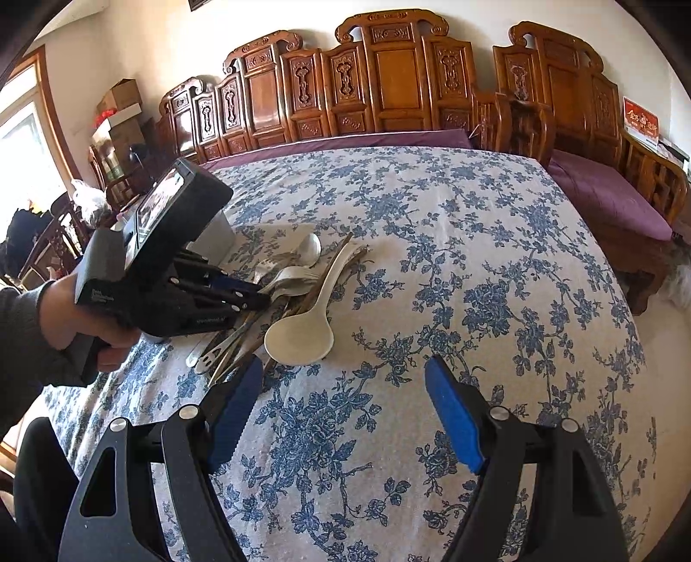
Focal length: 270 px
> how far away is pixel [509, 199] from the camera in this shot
13 in
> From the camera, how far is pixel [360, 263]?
11 in
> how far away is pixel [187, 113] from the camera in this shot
50 in
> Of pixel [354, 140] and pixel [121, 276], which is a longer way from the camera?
Pixel [354, 140]
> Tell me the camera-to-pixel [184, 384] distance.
9 in
